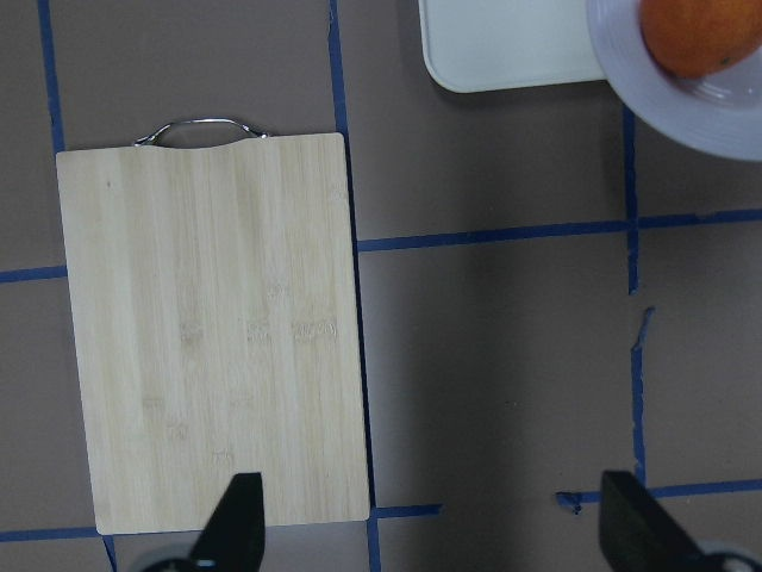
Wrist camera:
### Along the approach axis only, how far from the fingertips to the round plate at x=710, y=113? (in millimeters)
Roughly 203 millimeters

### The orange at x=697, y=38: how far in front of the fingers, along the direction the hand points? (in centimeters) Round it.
Roughly 18 centimeters

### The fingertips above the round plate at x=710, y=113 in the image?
Nope

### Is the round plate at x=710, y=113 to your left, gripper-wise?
Nope

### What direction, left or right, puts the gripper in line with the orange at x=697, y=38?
Right

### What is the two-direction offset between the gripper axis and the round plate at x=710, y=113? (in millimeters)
190 millimeters right and 145 millimeters up

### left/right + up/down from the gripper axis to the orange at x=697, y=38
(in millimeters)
165 millimeters right and 182 millimeters up

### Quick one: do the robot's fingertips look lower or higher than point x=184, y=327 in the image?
Lower

